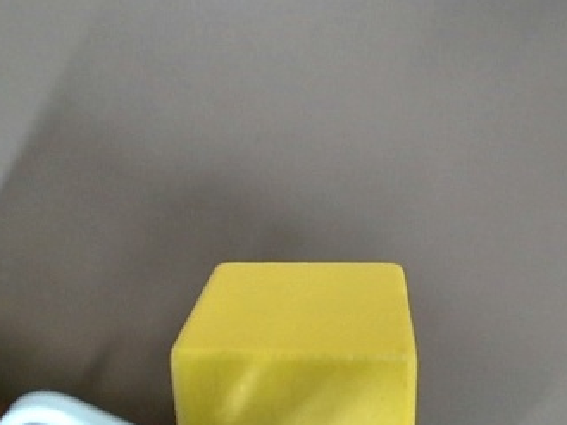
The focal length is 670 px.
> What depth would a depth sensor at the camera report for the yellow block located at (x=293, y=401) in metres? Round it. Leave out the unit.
0.13
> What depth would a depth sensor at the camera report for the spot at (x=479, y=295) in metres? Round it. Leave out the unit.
0.40
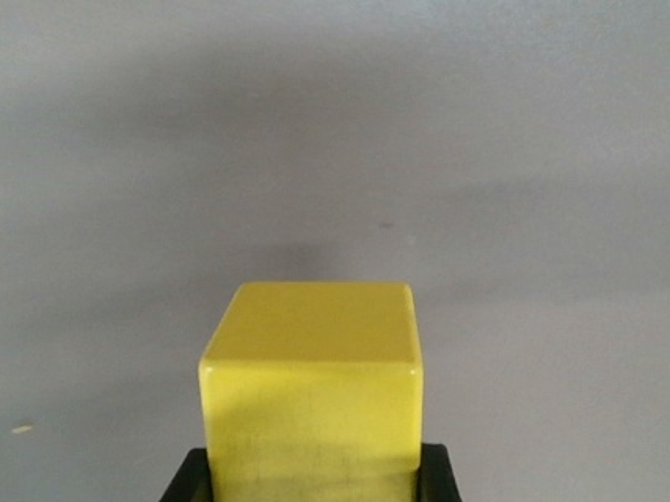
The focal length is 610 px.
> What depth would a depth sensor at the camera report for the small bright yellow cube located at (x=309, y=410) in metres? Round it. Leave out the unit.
0.13
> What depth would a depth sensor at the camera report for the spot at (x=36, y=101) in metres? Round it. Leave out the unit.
0.24
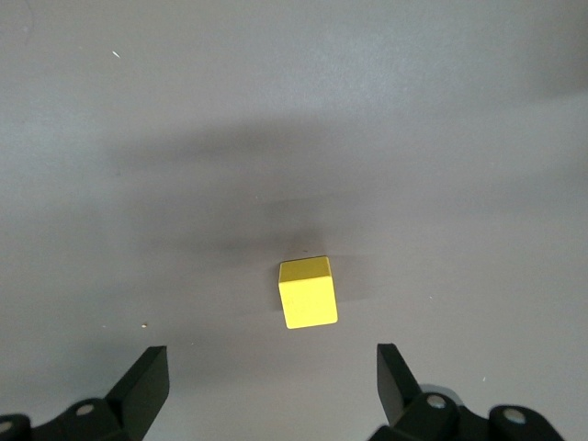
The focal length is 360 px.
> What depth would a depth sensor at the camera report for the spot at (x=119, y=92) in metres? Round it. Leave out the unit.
0.32
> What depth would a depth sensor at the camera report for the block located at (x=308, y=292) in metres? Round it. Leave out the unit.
0.33
